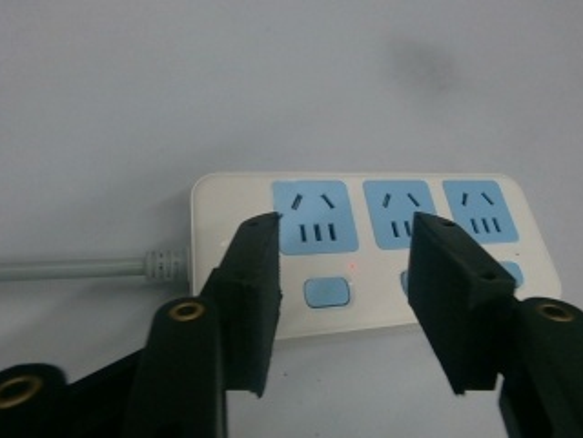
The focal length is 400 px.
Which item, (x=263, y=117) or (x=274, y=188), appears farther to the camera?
(x=263, y=117)

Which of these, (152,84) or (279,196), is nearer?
(279,196)

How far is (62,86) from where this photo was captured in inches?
8.14

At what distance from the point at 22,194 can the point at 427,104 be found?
0.230 meters

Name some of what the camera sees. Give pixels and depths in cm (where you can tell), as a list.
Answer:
- strip [361,249]: 16.5 cm
- grey cord [40,269]

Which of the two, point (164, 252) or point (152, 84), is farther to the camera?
point (152, 84)

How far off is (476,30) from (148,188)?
0.903 ft

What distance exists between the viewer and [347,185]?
177 millimetres

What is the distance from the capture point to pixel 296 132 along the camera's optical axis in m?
0.224

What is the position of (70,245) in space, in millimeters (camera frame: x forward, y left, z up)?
(174, 95, -11)

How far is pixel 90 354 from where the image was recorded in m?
0.157

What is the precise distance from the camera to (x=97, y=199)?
18.5 centimetres

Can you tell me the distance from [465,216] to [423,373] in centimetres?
7.5

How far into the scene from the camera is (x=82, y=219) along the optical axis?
0.180 m

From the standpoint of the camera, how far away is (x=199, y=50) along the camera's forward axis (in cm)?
23.5

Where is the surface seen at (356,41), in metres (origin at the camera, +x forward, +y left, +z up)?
(0.267, -0.044, 0.121)

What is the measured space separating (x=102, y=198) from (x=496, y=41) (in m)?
0.303

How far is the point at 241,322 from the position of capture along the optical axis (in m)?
0.076
